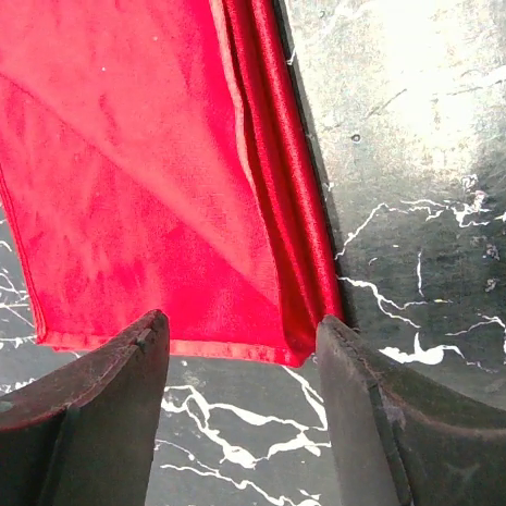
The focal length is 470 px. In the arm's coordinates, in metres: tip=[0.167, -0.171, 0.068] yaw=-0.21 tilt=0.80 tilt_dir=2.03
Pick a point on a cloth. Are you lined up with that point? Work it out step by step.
Cloth: at (133, 97)
Where the gripper would land, going straight down: (312, 278)
Error right in the picture: about -0.103 m
Error up in the picture: about 0.073 m
Picture right, in the arm's axes = (cos(yaw), sin(yaw)) = (cos(-0.21), sin(-0.21)) = (0.978, -0.208)
Picture up, in the arm's axes = (-sin(yaw), cos(yaw)) = (0.208, 0.978)
Move = error right * picture right + error up * picture up = -0.103 * (0.978, -0.208) + 0.073 * (0.208, 0.978) = (-0.086, 0.093) m
New position = tip + move = (0.167, -0.171) + (-0.086, 0.093) = (0.081, -0.078) m
Length of the move = sqrt((-0.086)^2 + 0.093^2) = 0.127 m
Lined up (within 0.02 m)? 0.127 >= 0.02, so no
